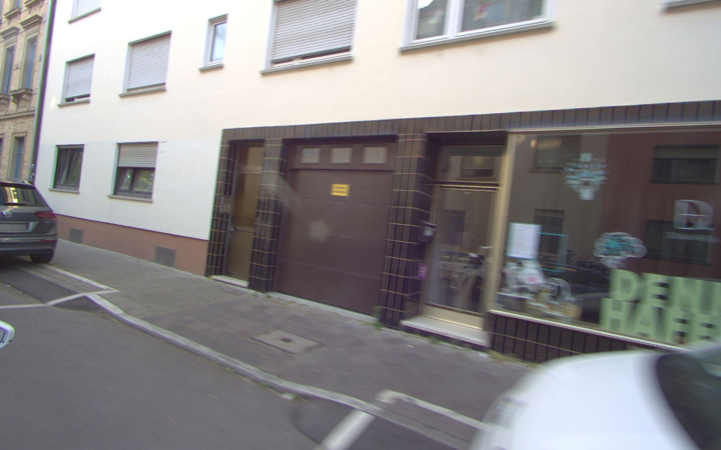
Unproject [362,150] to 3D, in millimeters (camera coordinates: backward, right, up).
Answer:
(-6389, 7, 1412)

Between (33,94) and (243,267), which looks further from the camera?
(33,94)

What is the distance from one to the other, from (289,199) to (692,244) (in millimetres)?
6028

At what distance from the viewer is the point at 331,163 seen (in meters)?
6.78

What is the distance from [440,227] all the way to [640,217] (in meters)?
3.02

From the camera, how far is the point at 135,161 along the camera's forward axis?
32.3 ft

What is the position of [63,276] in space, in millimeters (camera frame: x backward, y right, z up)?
(-6990, -5634, -762)

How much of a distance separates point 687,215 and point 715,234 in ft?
1.11

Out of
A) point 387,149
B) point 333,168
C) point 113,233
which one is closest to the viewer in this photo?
point 387,149

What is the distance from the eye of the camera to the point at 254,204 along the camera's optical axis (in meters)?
8.73

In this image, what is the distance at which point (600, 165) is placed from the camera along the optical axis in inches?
191

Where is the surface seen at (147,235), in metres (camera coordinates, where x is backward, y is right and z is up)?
(-9.29, -5.38, -0.02)

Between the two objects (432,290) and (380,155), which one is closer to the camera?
(380,155)

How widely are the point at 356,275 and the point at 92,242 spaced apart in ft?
28.9

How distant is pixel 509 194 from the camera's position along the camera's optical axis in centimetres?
482

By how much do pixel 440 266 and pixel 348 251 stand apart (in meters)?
1.83

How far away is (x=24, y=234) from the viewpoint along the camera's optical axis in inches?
259

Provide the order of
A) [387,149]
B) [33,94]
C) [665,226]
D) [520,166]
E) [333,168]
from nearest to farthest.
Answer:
1. [665,226]
2. [387,149]
3. [333,168]
4. [520,166]
5. [33,94]

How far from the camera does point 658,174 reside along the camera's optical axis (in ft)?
14.3

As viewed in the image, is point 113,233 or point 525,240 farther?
point 113,233

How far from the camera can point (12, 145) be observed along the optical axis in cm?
1441

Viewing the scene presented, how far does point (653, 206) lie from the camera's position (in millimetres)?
4552

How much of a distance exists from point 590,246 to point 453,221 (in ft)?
9.95
